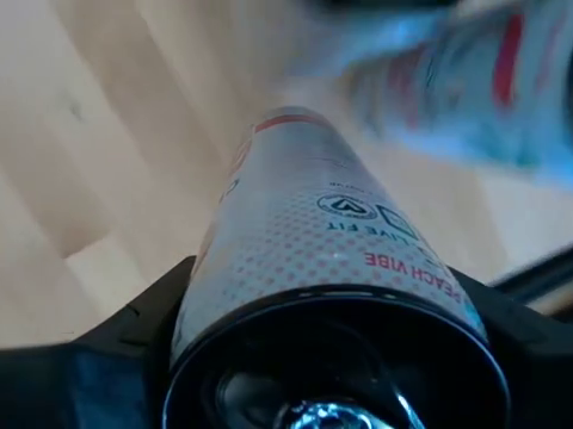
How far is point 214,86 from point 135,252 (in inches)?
5.19

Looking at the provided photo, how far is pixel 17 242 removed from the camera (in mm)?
267

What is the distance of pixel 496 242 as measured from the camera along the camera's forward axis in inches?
12.35

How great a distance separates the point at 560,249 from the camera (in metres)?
0.32

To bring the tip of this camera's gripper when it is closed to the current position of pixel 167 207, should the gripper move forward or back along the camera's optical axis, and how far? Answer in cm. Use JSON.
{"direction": "forward", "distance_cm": 16.6}

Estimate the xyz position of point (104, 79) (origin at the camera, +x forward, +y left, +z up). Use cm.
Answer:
(25.0, 12.1, 9.0)

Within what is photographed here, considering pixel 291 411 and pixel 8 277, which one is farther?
pixel 8 277

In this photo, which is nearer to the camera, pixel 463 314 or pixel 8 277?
pixel 463 314

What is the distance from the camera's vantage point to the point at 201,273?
7.9cm

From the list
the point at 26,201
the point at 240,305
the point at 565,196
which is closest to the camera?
the point at 240,305

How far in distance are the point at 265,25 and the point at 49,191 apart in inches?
7.36

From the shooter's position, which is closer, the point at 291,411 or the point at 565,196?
the point at 291,411

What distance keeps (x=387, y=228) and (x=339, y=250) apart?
16mm

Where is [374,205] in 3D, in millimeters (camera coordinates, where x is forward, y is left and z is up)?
(91, -20, 2)

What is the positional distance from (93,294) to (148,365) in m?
0.26

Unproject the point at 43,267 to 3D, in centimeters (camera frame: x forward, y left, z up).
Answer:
(27.3, 17.8, -3.9)

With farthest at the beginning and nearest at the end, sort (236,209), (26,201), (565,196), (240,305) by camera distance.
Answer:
(565,196) → (26,201) → (236,209) → (240,305)

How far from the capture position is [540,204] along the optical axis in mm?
311

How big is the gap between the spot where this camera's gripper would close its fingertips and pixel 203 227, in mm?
184

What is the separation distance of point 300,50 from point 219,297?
23.1 cm

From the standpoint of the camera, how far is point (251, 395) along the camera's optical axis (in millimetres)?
69

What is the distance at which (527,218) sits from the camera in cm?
31.2

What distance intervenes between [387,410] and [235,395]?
2.7 centimetres

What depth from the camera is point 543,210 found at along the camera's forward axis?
0.31 meters

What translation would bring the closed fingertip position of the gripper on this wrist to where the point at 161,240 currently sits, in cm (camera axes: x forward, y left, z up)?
(17.0, 9.6, -0.1)

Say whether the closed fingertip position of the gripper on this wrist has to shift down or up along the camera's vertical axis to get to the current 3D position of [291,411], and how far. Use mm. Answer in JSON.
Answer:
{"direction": "down", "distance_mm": 17}

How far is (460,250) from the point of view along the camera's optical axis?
31.1cm
